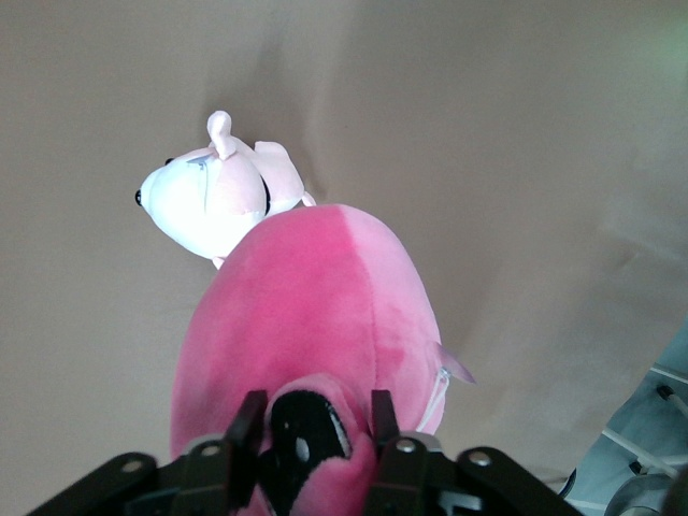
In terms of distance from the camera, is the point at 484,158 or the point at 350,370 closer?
the point at 350,370

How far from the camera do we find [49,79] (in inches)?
17.85

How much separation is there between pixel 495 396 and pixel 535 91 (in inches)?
18.84

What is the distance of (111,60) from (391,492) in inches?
20.73

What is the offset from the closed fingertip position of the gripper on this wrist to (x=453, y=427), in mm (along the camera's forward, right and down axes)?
(554, 196, 231)

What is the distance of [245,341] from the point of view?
0.171 metres

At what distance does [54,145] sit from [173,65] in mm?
170

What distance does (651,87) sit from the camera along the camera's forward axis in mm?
530

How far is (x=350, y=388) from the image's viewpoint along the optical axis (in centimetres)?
14.8

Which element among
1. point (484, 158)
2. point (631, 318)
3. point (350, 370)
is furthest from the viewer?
point (631, 318)

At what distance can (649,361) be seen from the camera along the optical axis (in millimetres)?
710

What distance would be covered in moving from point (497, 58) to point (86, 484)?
55.2 centimetres

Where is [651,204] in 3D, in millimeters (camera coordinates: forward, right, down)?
(595, 441, -79)

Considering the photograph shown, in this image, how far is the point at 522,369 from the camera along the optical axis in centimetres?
68.6

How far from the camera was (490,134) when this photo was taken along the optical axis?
0.531 m

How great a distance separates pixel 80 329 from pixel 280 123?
39.6 cm

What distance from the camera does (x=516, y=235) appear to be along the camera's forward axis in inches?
23.24

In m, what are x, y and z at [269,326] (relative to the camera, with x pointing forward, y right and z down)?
(0.172, -0.032, 0.027)

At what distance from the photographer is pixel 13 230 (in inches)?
20.10

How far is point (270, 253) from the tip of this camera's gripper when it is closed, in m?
0.074

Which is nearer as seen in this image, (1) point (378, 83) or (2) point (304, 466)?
(2) point (304, 466)

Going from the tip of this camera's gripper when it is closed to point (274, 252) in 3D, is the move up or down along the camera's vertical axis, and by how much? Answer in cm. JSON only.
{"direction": "up", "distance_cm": 6.3}

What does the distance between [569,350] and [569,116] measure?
1.232ft

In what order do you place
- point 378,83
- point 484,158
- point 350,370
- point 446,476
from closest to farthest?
point 446,476 → point 350,370 → point 378,83 → point 484,158

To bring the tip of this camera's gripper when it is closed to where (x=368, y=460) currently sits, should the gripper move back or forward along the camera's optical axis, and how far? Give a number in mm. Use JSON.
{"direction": "back", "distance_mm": 44}

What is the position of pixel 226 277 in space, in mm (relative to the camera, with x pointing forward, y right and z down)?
(197, -57, 9)

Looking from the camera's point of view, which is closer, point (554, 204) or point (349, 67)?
point (349, 67)
